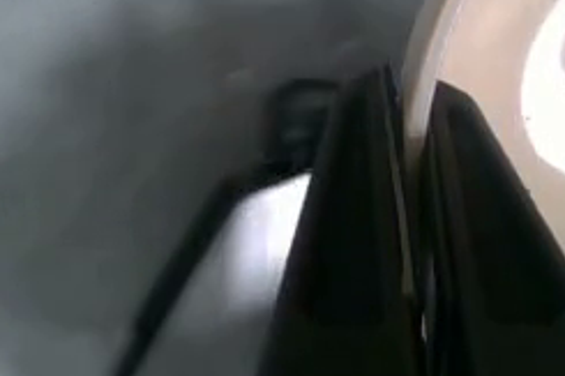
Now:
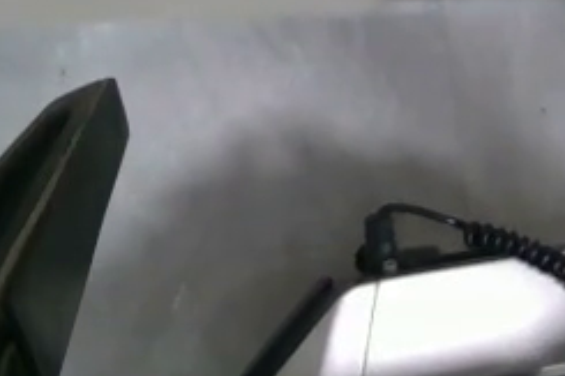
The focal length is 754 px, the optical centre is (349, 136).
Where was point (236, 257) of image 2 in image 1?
[144, 132]
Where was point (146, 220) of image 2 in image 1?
[28, 109]
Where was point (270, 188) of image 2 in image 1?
[170, 47]
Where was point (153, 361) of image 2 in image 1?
[74, 258]
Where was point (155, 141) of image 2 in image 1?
[17, 14]
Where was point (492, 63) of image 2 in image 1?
out of view
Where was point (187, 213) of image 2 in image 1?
[76, 92]
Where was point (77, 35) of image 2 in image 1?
out of view
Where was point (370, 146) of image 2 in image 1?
out of view
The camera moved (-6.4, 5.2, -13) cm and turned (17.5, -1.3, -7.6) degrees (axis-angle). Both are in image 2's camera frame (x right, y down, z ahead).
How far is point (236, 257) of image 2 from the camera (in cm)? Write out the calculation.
Match in image 1: (144, 132)
Lens distortion: small
Without the rotation = (144, 132) rotated by (-17.5, 1.3, 7.6) degrees = (141, 340)
Shift in x = 141 − 236 = -95 px
Pixels from centre = 141 − 349 = -208 px
Depth = (focal length × move right − pixels from centre × move ahead) / shift = (754 × (-6.4) − (-208) × (-13)) / (-95) = (-4825.6 − 2704) / (-95) = -7529.6 / (-95) = 79.3 cm
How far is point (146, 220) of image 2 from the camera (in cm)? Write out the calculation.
Match in image 1: (28, 109)
Lens distortion: small
Without the rotation = (28, 109) rotated by (-17.5, 1.3, 7.6) degrees = (30, 300)
Shift in x = 30 − 146 = -116 px
Pixels from centre = 30 − 349 = -319 px
Depth = (focal length × move right − pixels from centre × move ahead) / shift = (754 × (-6.4) − (-319) × (-13)) / (-116) = (-4825.6 − 4147) / (-116) = -8972.6 / (-116) = 77.4 cm
